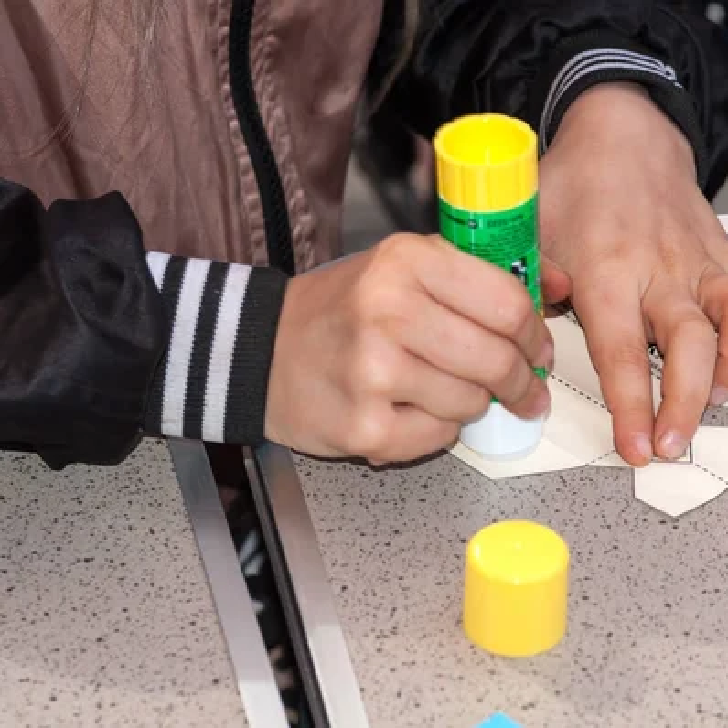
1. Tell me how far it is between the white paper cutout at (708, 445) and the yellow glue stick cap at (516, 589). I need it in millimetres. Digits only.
105
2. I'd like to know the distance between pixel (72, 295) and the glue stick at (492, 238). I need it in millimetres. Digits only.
121
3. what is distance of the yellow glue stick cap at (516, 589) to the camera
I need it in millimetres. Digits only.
560
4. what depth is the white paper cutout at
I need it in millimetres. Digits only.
641
